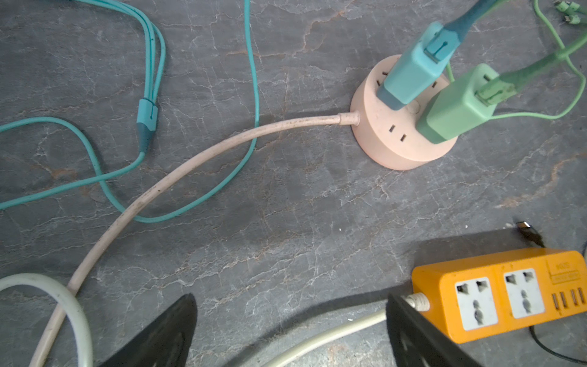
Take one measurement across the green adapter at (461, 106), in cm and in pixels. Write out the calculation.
Real size ≈ 4.0 cm
Opposite edges: (447, 86), (475, 127)
Size in the image = √((475 - 447)² + (127 - 86)²) = 50 px
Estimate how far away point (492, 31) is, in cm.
26.7
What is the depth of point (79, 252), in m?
0.154
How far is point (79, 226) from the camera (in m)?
0.157
